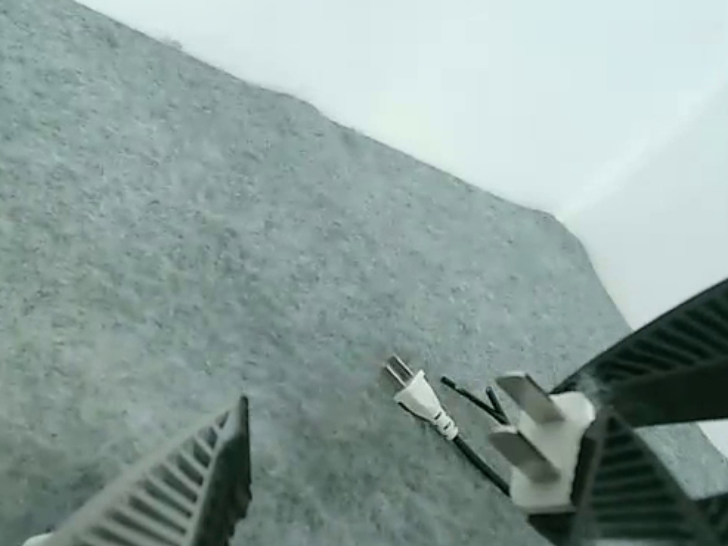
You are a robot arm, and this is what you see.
farther from camera (the surface at 47,397 vs the surface at 235,440)	The surface at 47,397.
the surface at 34,468 observed depth	169 mm.
the surface at 0,462 vs the surface at 617,512 farther	The surface at 0,462.
the surface at 6,416 camera range	171 mm.
